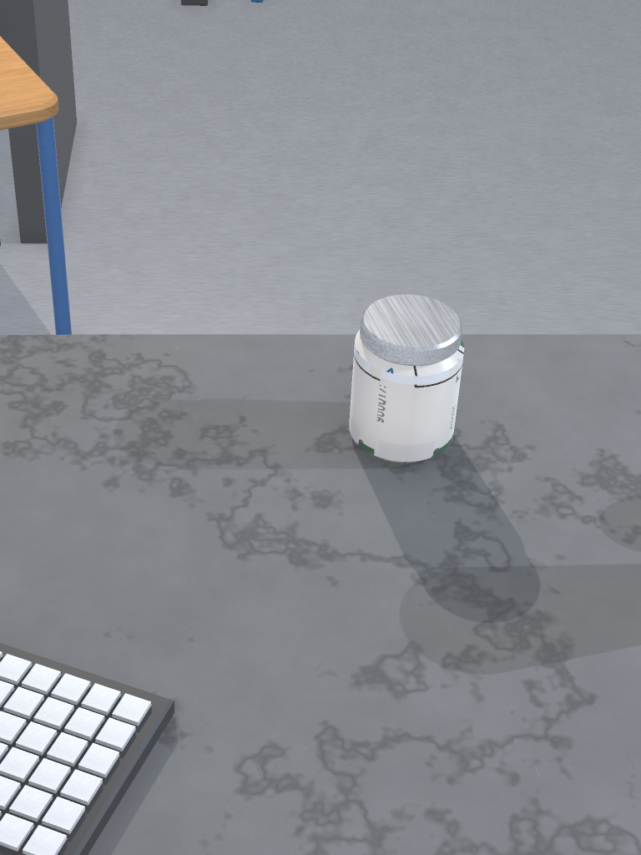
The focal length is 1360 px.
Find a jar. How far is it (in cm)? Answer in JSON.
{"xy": [406, 378], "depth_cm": 91.1}
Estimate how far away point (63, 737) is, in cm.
73.7
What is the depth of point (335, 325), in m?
2.503
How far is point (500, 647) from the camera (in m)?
0.826
